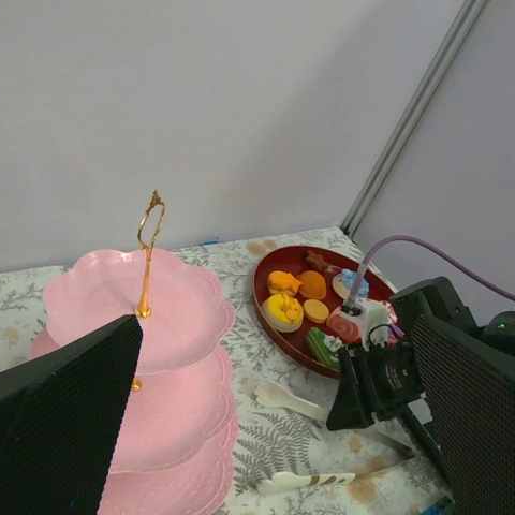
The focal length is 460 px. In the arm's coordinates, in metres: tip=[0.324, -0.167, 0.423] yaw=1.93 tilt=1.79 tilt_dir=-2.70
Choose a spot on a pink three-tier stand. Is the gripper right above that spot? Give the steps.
Pink three-tier stand: pixel (151, 306)
Spot straight below the gripper: below the image
Gap right in the image ≈ -0.050 m
Gap up in the image ≈ 0.192 m
Image right, in the arm's axes = (cos(yaw), sin(yaw)) = (cos(1.93), sin(1.93)) = (-0.352, 0.936)
Image up, in the arm's axes = (-sin(yaw), cos(yaw)) = (-0.936, -0.352)
Move = gap right × image right + gap up × image up = -0.050 × (-0.352, 0.936) + 0.192 × (-0.936, -0.352) = (-0.162, -0.114) m
Goal = tip + move = (0.324, -0.167) + (-0.162, -0.114) = (0.162, -0.281) m
Distance to move = √((-0.162)² + (-0.114)²) = 0.198 m
Lined up (within 0.02 m)? 0.198 ≥ 0.02, so no
